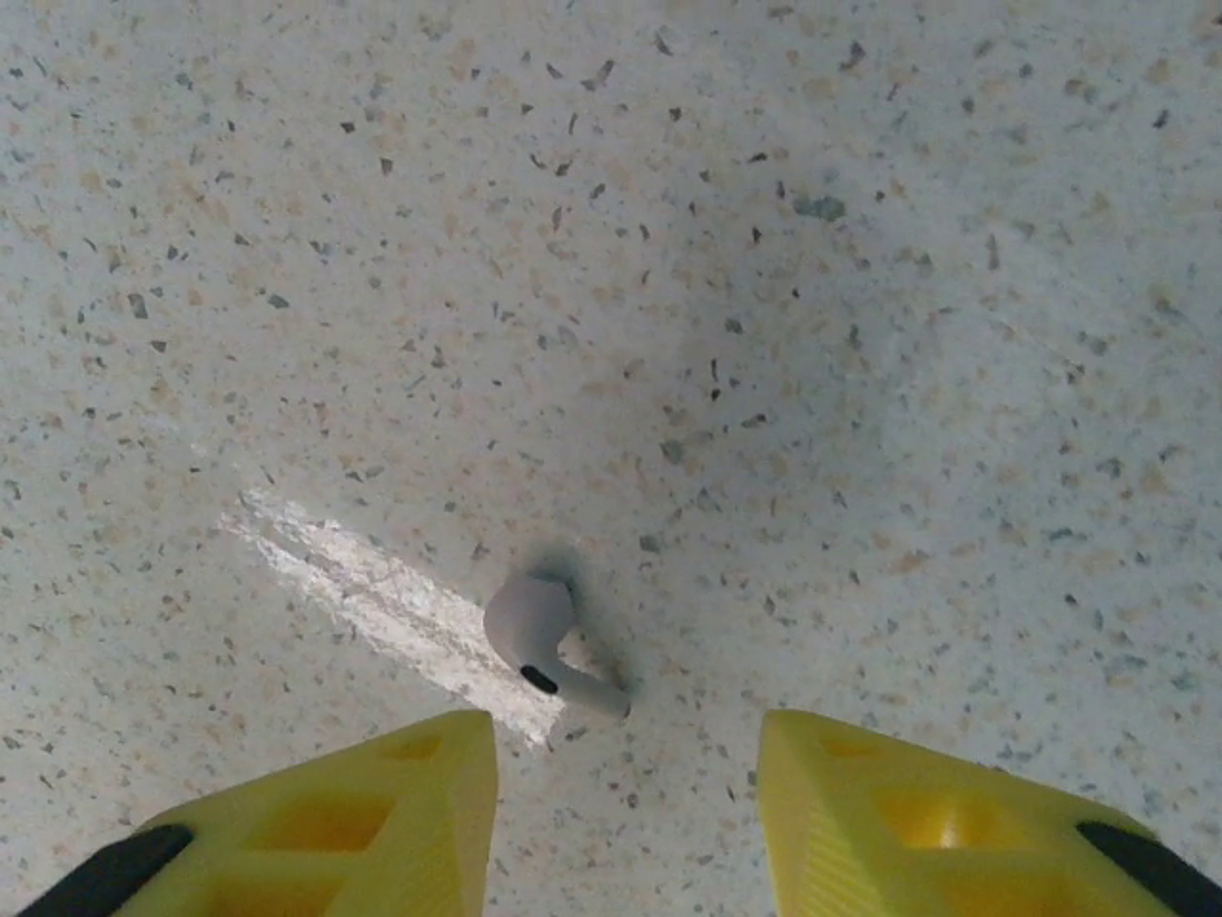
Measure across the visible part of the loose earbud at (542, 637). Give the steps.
True size ≈ 2.6 cm
Opposite edges: (509, 575), (576, 702)
Size in the image = √((576 - 509)² + (702 - 575)²) = 144 px
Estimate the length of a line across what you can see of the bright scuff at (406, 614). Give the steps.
True size ≈ 7.4 cm
Opposite edges: (237, 510), (562, 711)
Size in the image = √((562 - 237)² + (711 - 510)²) = 382 px
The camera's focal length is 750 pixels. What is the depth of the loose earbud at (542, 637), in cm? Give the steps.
Distance = focal length · true size / size in the image = 750 · 2.6 / 144 = 13.5 cm
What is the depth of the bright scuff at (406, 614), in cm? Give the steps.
Distance = focal length · true size / size in the image = 750 · 7.4 / 382 = 14.5 cm
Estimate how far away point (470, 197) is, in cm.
12.0
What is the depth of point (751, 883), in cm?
14.9
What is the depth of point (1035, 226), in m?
0.11
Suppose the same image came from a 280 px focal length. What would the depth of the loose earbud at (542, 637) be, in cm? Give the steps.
Distance = focal length · true size / size in the image = 280 · 2.6 / 144 = 5.1 cm
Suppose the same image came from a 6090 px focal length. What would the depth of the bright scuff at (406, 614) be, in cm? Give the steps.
Distance = focal length · true size / size in the image = 6090 · 7.4 / 382 = 118.0 cm
